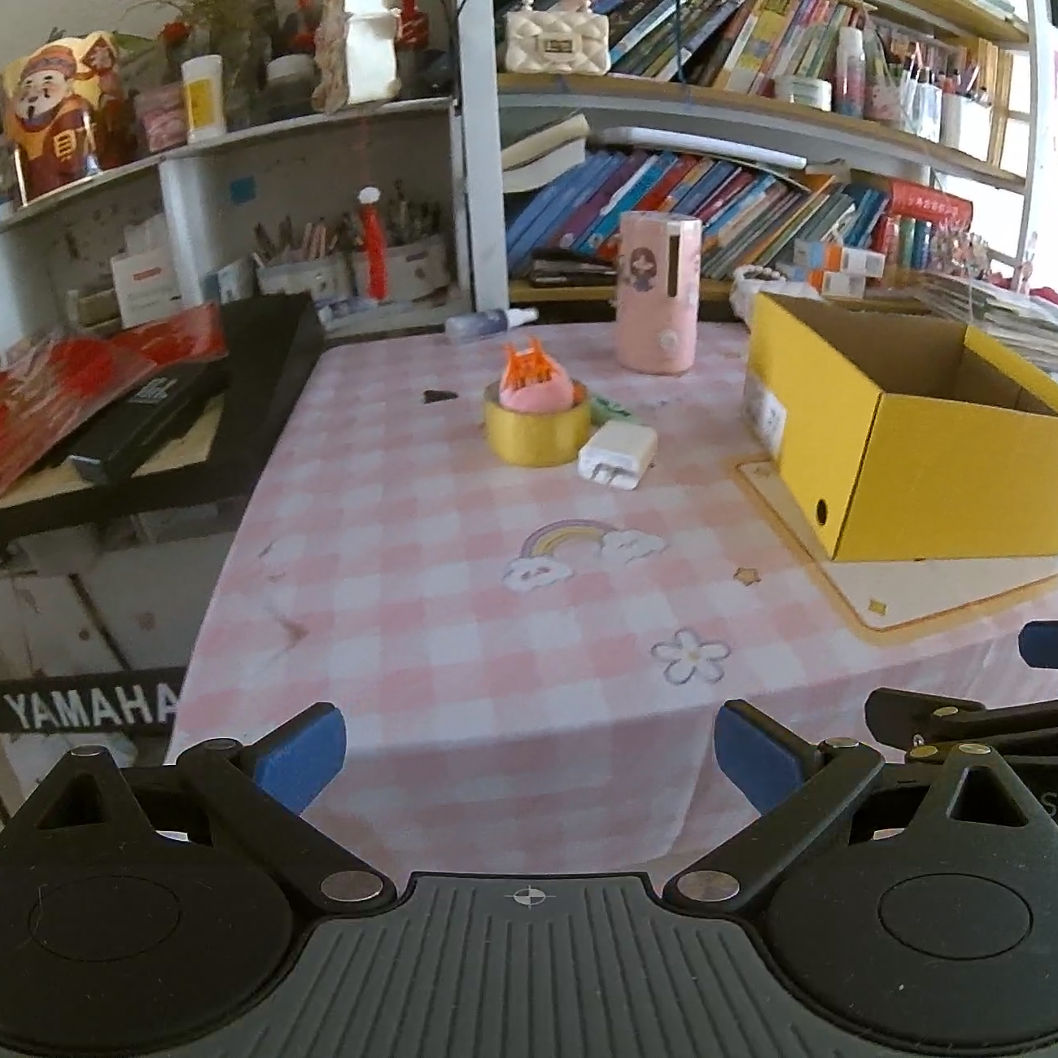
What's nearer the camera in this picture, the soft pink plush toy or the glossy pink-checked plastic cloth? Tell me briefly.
the glossy pink-checked plastic cloth

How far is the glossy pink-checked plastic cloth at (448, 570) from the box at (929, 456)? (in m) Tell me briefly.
roughly 0.298 m

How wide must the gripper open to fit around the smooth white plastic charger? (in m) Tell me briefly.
Roughly 0.048 m.

